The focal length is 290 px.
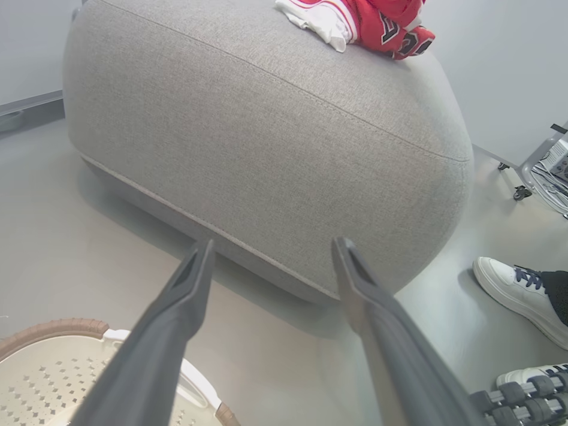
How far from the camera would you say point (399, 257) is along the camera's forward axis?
0.33 m

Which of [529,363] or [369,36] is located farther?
[529,363]

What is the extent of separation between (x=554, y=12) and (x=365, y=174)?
122.8 cm

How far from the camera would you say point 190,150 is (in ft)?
1.10

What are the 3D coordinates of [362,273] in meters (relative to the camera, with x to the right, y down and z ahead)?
(0.022, 0.017, 0.084)

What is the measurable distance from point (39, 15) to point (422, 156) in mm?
673

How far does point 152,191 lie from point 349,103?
0.28 meters

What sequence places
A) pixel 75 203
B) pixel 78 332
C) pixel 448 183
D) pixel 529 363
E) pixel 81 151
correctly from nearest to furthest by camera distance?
pixel 78 332 → pixel 448 183 → pixel 81 151 → pixel 75 203 → pixel 529 363

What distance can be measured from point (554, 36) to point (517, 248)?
2.502 ft

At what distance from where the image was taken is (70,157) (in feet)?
1.80

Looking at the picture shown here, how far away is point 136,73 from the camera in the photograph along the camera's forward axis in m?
0.31

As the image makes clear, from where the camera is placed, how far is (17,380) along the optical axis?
0.21 meters

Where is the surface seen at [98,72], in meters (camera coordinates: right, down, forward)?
(-0.217, -0.164, 0.328)

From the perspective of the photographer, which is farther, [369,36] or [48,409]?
[369,36]

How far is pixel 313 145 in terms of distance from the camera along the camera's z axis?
0.949 ft

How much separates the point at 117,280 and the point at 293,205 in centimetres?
28.7

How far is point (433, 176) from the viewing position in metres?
0.28

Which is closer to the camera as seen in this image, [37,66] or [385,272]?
[385,272]

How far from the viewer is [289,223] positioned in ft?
1.11

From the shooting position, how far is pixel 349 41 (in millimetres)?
361

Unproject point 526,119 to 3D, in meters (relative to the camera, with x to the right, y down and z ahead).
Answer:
(0.947, -0.364, 1.120)

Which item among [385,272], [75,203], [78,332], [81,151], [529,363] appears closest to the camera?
[78,332]

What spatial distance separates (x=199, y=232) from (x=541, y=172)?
191.4 cm
